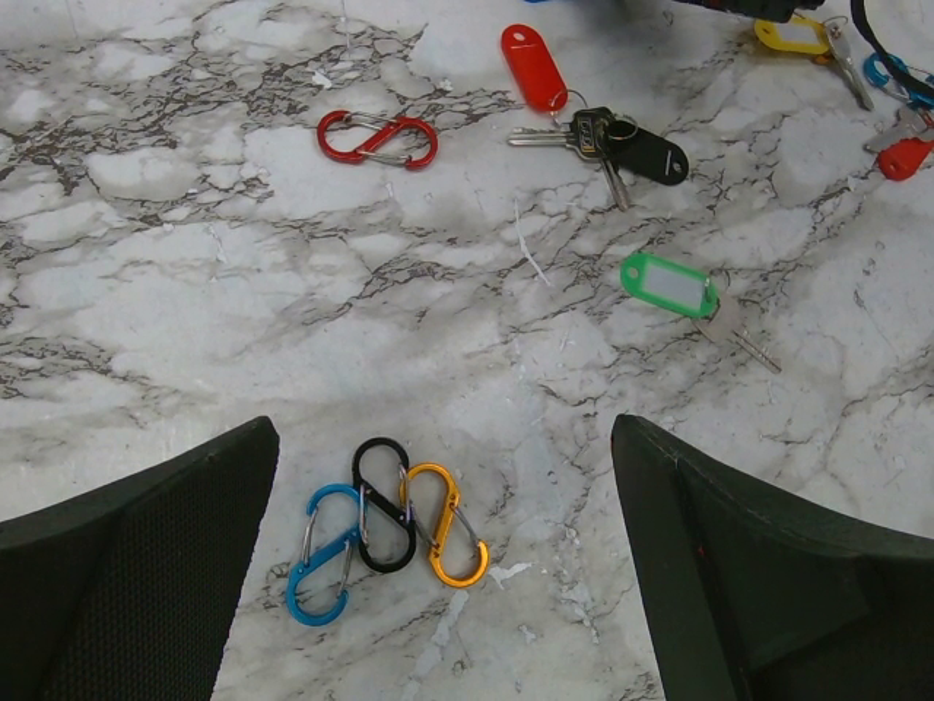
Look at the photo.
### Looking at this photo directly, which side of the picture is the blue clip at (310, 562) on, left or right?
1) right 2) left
2) left

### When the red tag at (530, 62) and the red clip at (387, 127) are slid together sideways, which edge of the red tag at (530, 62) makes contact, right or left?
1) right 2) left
2) left

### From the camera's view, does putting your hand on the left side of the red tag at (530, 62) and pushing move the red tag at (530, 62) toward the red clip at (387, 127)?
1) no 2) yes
1) no

